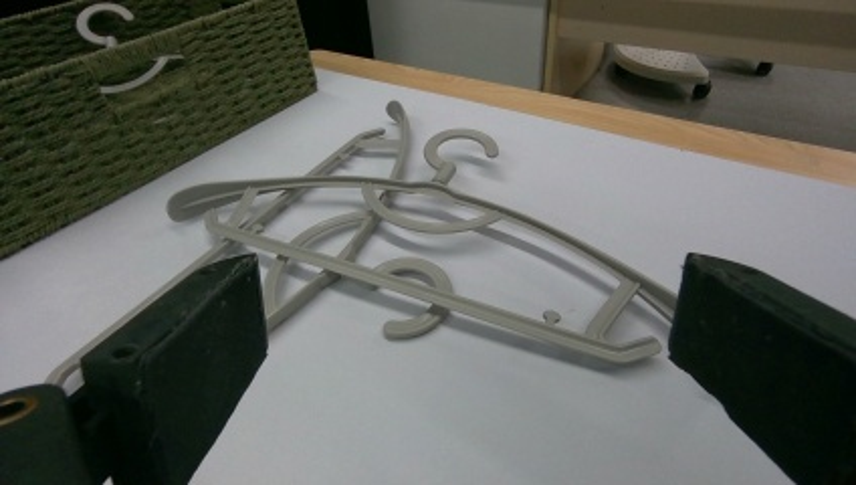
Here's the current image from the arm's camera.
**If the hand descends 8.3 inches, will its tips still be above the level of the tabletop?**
Nope.

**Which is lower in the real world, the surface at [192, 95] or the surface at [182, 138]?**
The surface at [182, 138].

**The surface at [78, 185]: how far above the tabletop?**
About 1.2 inches.

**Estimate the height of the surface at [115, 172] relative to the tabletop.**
About 1.0 inches.

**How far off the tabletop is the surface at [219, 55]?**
About 3.2 inches.

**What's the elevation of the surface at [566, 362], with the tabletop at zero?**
About 0.0 inches.

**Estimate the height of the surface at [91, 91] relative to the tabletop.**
About 3.7 inches.

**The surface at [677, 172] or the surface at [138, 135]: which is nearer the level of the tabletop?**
The surface at [677, 172].

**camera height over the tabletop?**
About 8.9 inches.

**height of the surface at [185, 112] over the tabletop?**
About 1.8 inches.

